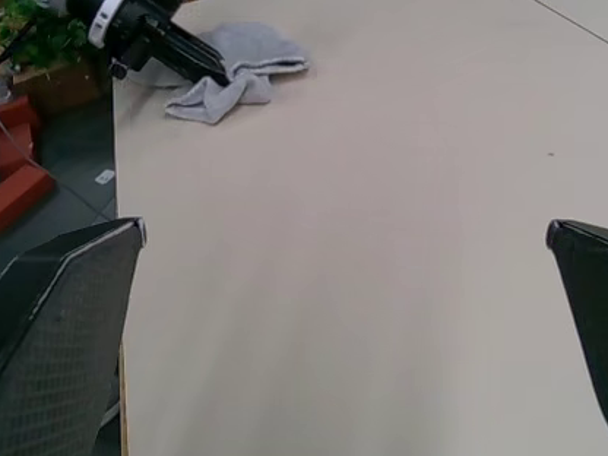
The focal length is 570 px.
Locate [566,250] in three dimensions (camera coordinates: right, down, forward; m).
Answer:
(0.046, 0.004, 0.100)

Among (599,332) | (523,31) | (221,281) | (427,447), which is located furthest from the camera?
(523,31)

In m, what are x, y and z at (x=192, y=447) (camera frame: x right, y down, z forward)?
(-0.047, 0.093, 0.251)

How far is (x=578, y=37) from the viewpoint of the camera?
1.419ft

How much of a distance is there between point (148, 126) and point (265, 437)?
0.29 meters

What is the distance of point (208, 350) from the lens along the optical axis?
0.939ft

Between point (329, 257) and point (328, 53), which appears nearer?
point (329, 257)

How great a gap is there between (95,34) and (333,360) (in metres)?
0.32

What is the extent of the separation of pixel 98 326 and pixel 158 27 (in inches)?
15.48

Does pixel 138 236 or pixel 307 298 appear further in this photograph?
pixel 307 298

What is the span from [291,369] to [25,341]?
0.698 feet

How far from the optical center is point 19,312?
0.218 feet

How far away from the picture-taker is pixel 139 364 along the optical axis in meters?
0.29

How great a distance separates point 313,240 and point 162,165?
0.489 ft

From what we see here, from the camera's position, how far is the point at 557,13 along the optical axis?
1.534 feet

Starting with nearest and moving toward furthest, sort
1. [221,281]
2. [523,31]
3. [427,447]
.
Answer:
[427,447] → [221,281] → [523,31]

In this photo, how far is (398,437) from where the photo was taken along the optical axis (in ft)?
0.77

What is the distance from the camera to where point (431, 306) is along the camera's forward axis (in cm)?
27.5

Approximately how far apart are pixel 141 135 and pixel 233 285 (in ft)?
0.65

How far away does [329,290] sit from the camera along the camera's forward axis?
297mm

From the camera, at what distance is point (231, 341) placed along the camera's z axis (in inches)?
11.31

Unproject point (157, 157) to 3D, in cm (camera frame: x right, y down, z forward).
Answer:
(-10.9, -5.3, 42.4)
